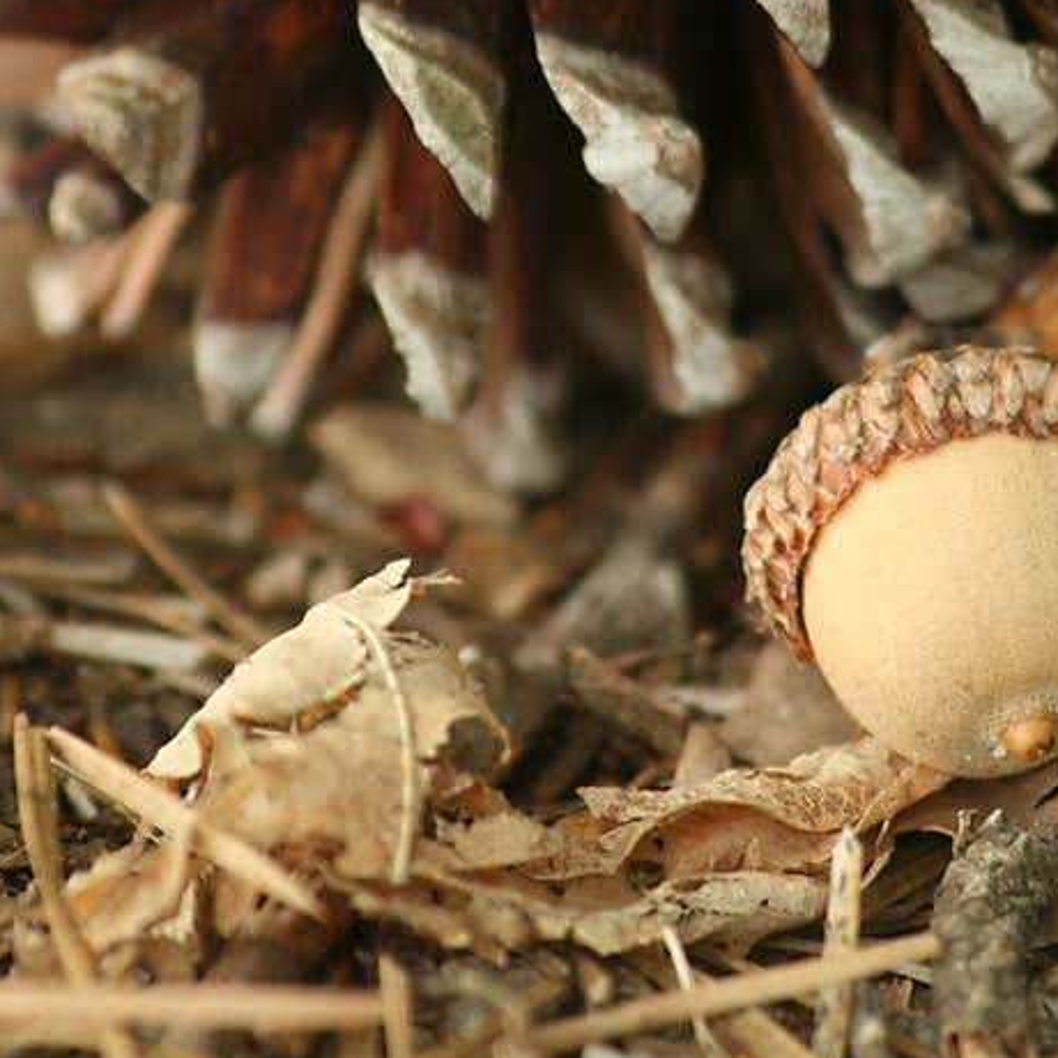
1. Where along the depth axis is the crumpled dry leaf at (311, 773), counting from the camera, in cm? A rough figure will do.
Approximately 17cm.
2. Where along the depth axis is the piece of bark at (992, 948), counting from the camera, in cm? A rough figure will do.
Approximately 17cm.
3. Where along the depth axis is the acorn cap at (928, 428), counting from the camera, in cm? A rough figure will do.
Approximately 18cm.
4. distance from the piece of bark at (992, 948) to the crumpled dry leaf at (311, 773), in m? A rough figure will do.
Approximately 0.03m.
